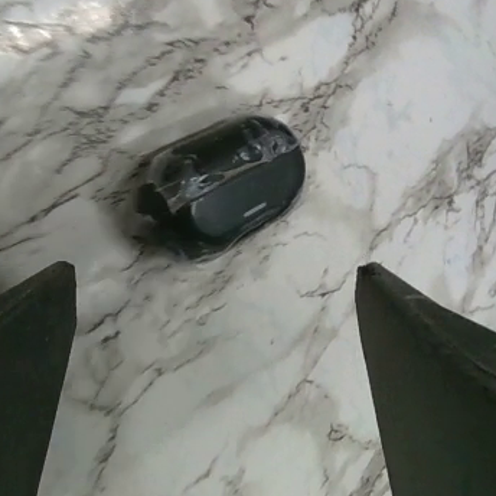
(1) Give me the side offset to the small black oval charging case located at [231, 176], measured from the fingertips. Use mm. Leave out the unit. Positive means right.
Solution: 4
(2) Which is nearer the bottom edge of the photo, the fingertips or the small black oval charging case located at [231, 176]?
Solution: the fingertips
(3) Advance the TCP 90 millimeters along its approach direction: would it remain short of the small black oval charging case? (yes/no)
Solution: no
